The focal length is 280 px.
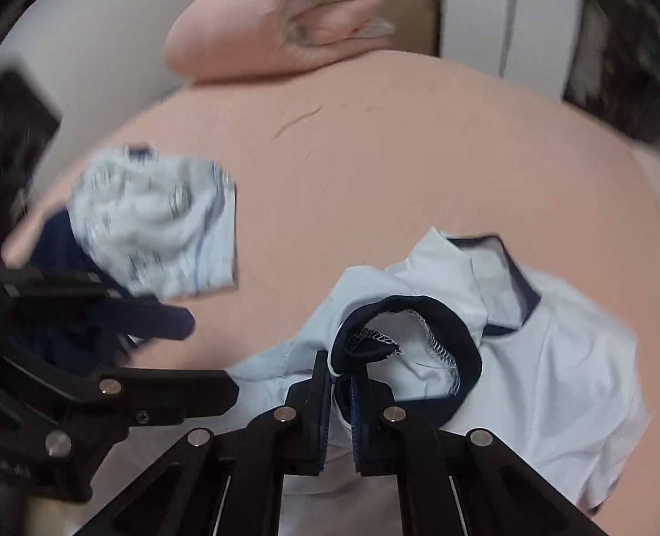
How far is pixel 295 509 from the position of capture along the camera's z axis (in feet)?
0.408

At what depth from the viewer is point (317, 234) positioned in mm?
257

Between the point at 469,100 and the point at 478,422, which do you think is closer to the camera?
the point at 478,422

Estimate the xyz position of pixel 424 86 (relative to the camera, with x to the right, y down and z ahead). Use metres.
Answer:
(0.206, -0.414, 0.509)

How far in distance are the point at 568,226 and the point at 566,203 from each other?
5.3cm

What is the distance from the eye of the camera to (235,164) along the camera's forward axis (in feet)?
1.136

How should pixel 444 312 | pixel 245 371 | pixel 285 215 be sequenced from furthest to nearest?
pixel 285 215
pixel 245 371
pixel 444 312

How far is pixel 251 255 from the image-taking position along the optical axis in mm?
248

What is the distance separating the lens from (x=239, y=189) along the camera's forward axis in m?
0.311

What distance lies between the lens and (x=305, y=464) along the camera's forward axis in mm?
61

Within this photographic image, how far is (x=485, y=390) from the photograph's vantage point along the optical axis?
0.474 ft

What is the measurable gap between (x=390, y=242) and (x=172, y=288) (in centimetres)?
20.0

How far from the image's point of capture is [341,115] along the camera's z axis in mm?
412

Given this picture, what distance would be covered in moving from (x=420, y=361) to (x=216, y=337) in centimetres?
15.5

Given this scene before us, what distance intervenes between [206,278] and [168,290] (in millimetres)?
39

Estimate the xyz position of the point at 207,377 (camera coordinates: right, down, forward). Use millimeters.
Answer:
(-57, 49, 113)

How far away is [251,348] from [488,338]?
168mm

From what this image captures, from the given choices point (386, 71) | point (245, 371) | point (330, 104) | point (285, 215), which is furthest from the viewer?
point (386, 71)

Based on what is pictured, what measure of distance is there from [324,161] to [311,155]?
2.5 cm

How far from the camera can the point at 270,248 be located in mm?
251

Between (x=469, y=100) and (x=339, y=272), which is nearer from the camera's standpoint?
(x=339, y=272)

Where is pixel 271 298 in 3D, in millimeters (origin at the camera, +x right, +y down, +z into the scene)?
(-47, 24, 220)

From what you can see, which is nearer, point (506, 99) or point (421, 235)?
point (421, 235)
